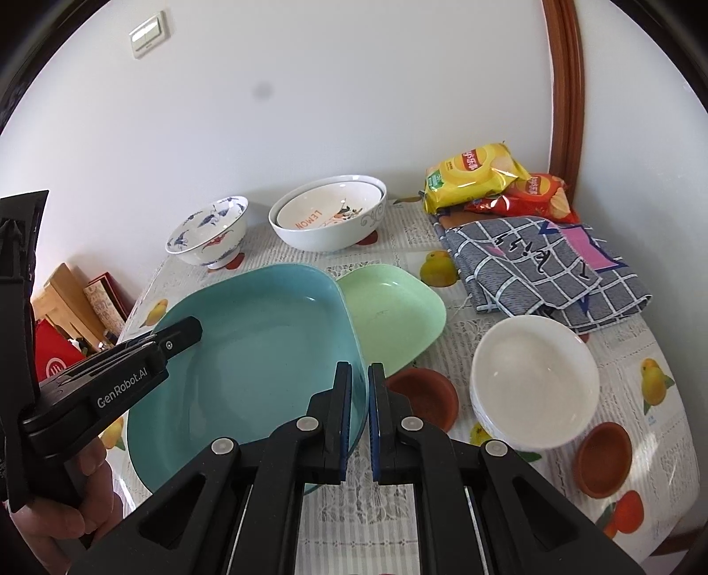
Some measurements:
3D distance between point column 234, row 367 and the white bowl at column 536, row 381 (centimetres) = 25.5
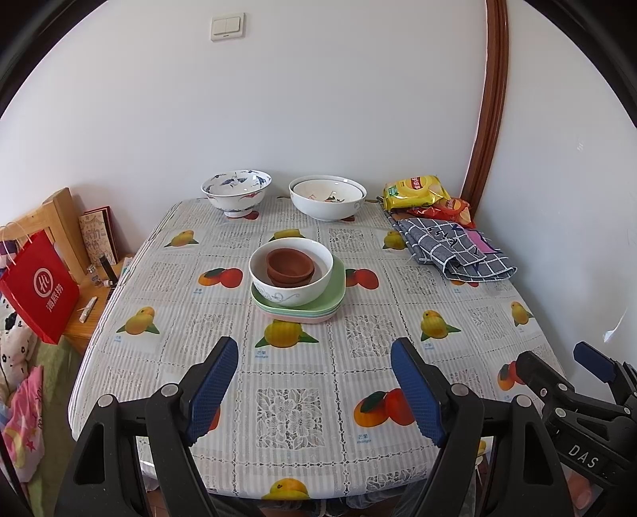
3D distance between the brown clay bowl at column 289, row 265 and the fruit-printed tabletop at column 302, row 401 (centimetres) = 19.9
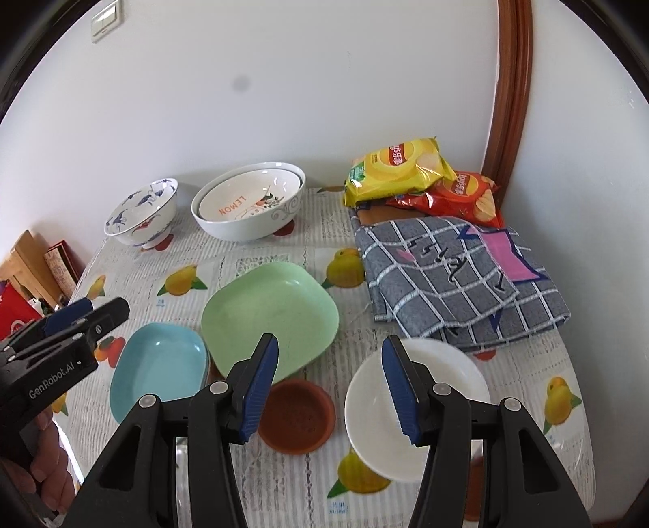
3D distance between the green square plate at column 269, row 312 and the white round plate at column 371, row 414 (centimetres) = 17.0
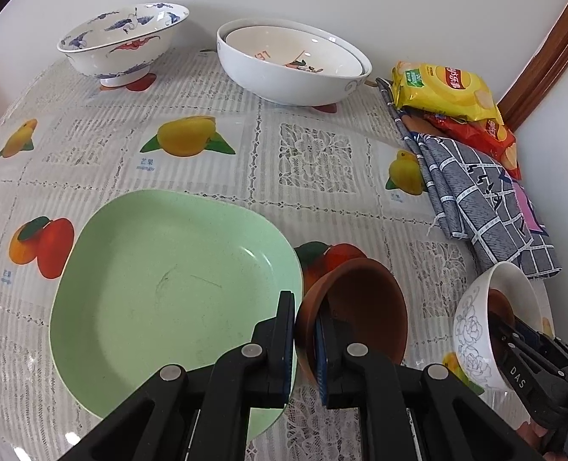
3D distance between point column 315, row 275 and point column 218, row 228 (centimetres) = 7.8
